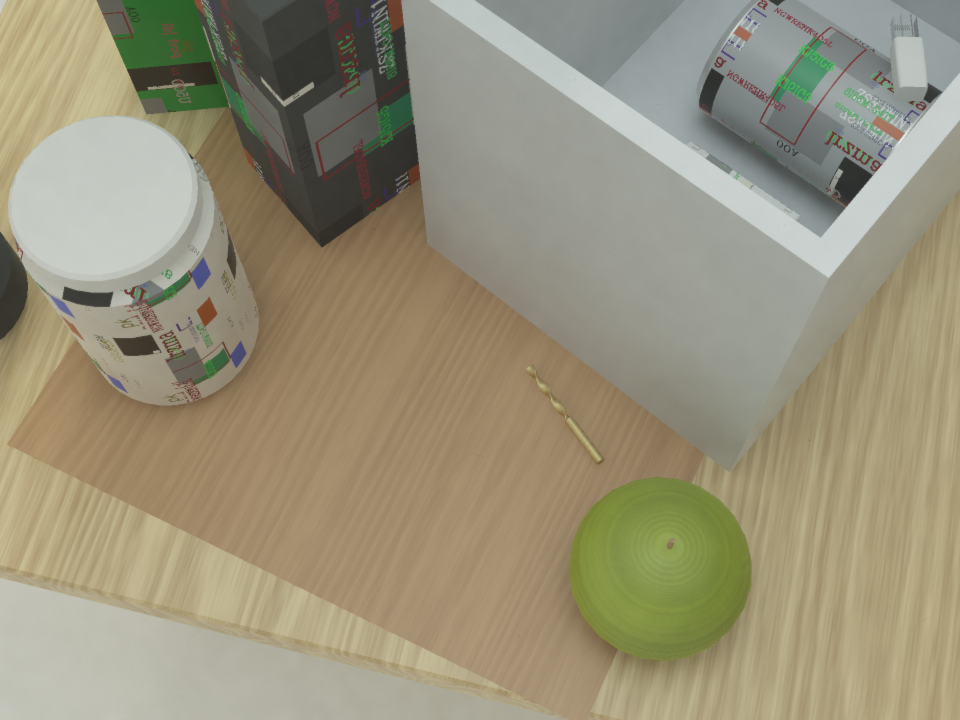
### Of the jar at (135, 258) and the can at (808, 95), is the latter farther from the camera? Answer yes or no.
Yes.

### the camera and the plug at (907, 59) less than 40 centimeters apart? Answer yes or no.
No.

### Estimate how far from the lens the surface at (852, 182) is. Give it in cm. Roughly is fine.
68 centimeters.

